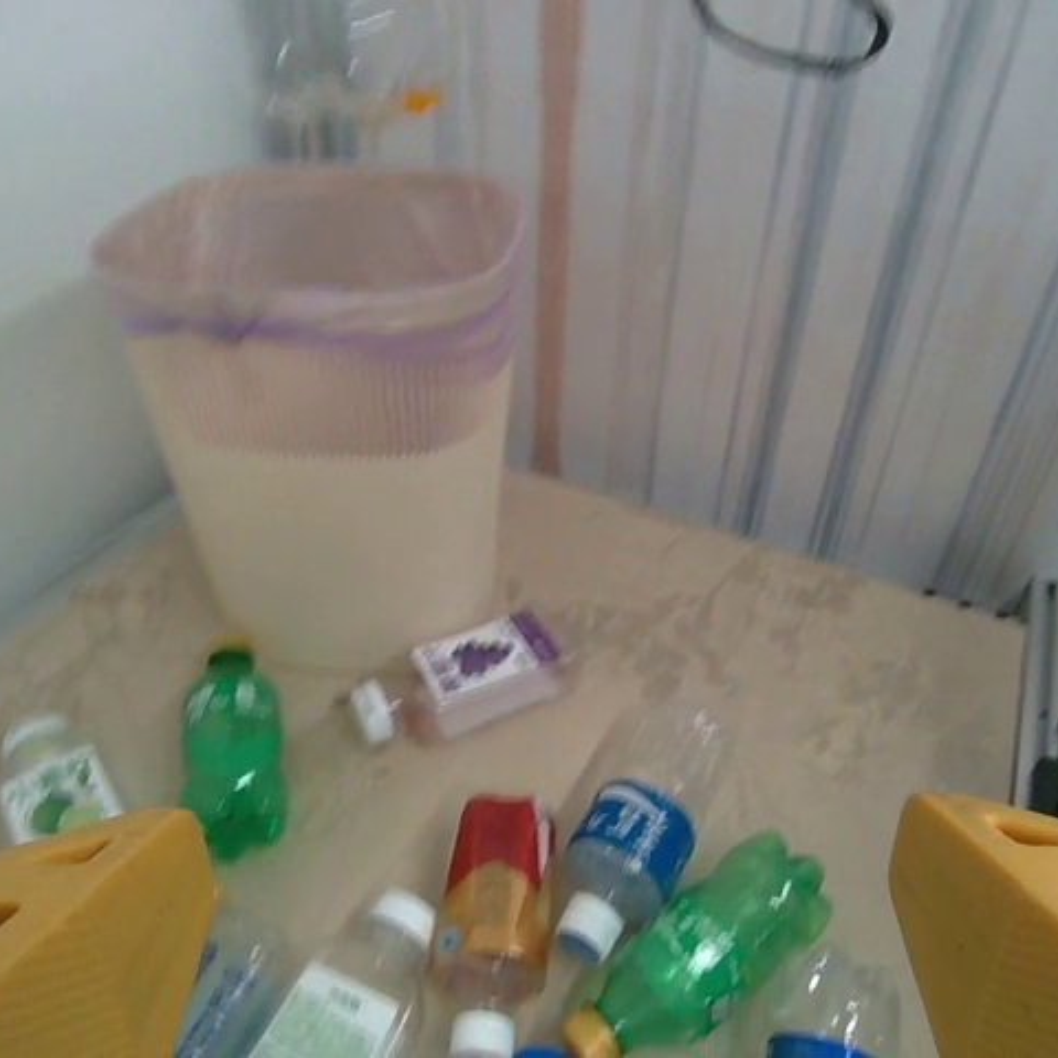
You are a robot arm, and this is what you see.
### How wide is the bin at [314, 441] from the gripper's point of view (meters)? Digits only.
0.224

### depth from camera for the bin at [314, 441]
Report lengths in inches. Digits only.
20.2

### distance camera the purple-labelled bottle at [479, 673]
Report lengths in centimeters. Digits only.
58.5

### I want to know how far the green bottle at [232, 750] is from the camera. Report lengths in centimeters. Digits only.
51.1

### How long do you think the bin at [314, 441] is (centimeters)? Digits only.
37.8

